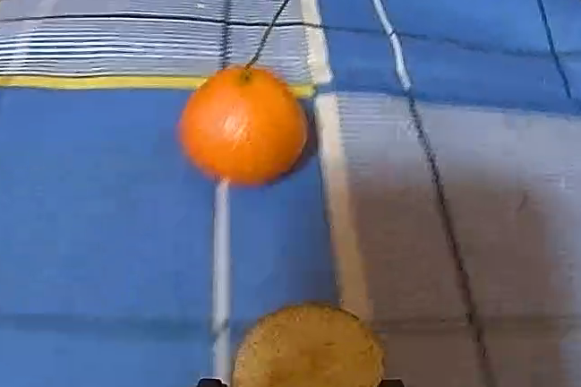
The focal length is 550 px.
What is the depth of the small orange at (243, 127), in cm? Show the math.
True size ≈ 3.8 cm
Endpoints: (201, 85), (287, 171)
Size in the image = √((287 − 201)² + (171 − 85)²) = 122 px
Depth = focal length × true size / size in the image = 550 × 3.8 / 122 = 17.1 cm
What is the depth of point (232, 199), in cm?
17.8
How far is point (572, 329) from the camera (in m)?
0.162
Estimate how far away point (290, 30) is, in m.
0.237
